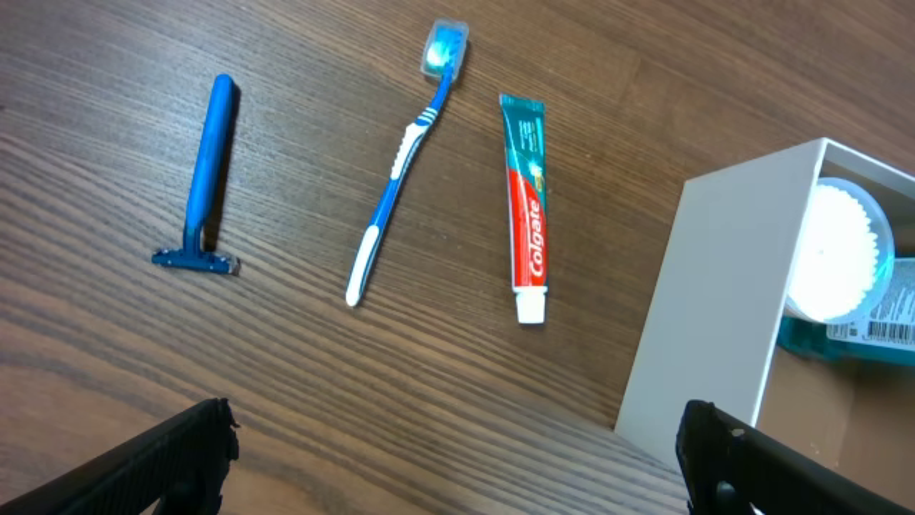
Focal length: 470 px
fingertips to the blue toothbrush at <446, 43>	253mm
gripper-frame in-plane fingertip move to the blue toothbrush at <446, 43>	Left by 7mm; up by 66mm
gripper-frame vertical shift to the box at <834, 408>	Down by 177mm
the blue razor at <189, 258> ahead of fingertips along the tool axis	158mm
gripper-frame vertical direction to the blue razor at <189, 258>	Down
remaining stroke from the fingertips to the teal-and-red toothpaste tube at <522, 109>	236mm
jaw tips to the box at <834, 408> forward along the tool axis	187mm
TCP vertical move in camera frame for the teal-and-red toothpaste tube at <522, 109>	Up
